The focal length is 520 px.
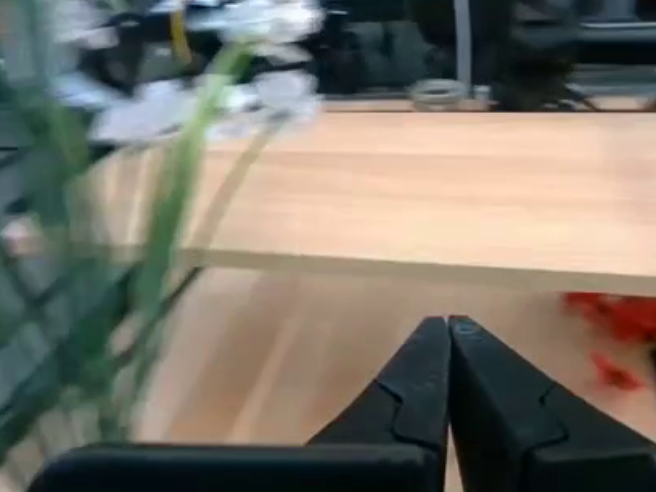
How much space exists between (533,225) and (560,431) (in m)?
0.22

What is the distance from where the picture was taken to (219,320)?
1.517 ft

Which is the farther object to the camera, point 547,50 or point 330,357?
point 547,50

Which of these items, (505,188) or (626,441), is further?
(505,188)

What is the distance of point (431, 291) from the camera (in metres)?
0.46

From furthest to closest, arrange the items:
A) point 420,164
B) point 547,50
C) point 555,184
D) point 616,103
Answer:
point 616,103
point 547,50
point 420,164
point 555,184

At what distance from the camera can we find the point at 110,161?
1.304ft

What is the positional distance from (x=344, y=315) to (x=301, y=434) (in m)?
0.12

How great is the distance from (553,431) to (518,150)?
0.31m

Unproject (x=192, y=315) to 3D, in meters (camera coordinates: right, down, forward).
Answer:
(-0.119, 0.062, 0.474)

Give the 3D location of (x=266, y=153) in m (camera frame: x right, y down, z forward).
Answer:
(-0.043, -0.066, 0.377)

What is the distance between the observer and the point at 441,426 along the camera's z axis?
0.06 m

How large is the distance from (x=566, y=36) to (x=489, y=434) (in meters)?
0.65

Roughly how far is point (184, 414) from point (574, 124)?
1.148 feet

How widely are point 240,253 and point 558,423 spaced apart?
0.23m

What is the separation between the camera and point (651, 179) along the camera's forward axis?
285 millimetres

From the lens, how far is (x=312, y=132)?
15.80 inches

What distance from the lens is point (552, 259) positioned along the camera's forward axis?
0.768 ft

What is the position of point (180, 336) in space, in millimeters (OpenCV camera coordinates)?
(-122, 77, 451)

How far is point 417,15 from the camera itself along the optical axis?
1001 mm

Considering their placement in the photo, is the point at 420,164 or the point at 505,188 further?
the point at 420,164

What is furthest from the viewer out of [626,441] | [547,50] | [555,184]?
[547,50]

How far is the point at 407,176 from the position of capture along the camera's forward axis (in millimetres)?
325
